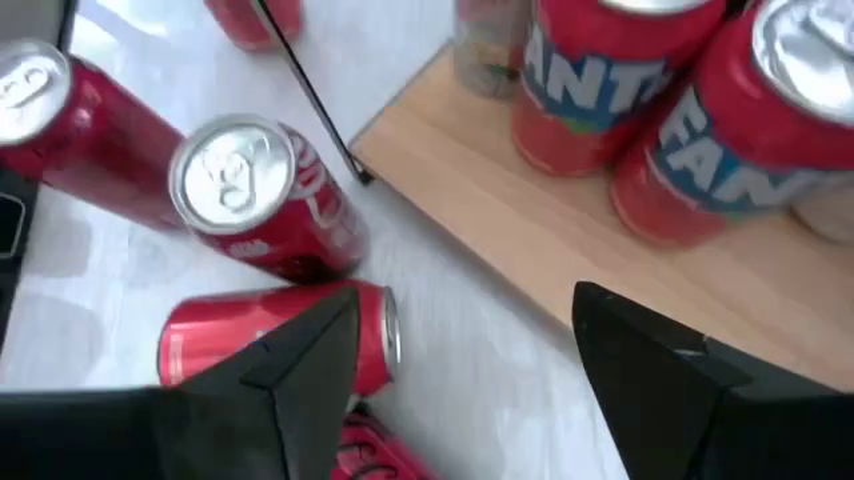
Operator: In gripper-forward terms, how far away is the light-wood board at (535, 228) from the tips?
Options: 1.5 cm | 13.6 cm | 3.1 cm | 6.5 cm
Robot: 13.6 cm
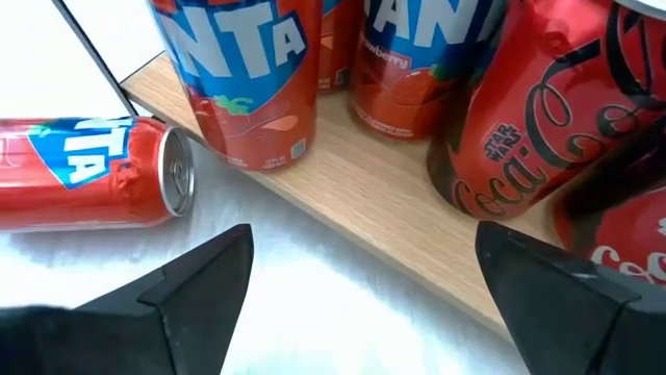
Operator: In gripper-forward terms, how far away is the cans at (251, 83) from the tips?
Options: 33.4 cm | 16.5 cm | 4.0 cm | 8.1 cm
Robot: 4.0 cm
